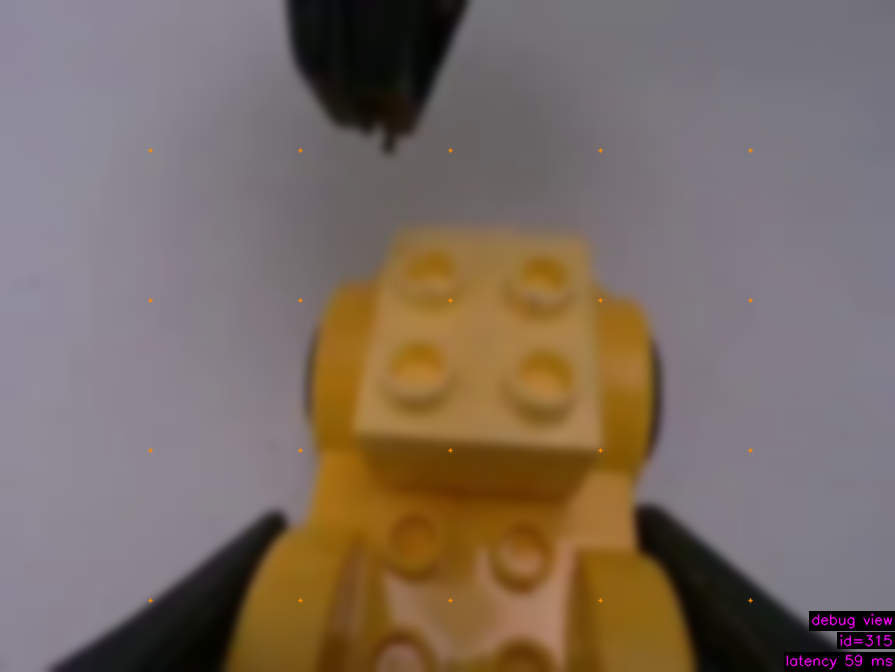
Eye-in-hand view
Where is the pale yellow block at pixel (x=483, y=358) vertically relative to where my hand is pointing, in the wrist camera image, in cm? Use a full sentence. In the eye-in-hand camera, the up/down gap between the gripper's aim and the pale yellow block at pixel (x=483, y=358) is 3.7 cm up.
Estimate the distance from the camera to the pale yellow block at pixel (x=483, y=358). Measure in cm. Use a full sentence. The range from the camera to the pale yellow block at pixel (x=483, y=358) is 7.6 cm.
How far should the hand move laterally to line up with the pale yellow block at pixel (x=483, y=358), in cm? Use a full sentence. For the fingers to line up with the pale yellow block at pixel (x=483, y=358), the hand should shift 0.3 cm right.
